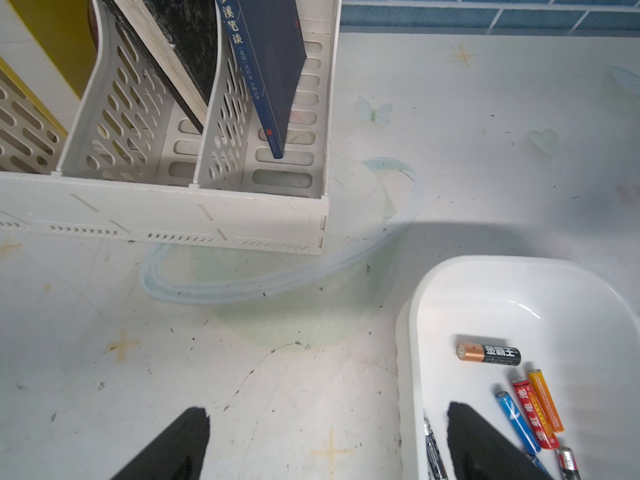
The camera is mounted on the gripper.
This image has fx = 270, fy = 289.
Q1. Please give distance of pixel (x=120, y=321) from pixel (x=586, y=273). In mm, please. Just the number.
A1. 361

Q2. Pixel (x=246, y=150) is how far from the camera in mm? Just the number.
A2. 274

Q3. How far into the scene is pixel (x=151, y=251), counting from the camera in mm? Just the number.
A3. 246

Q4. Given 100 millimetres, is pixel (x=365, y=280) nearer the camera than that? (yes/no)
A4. no

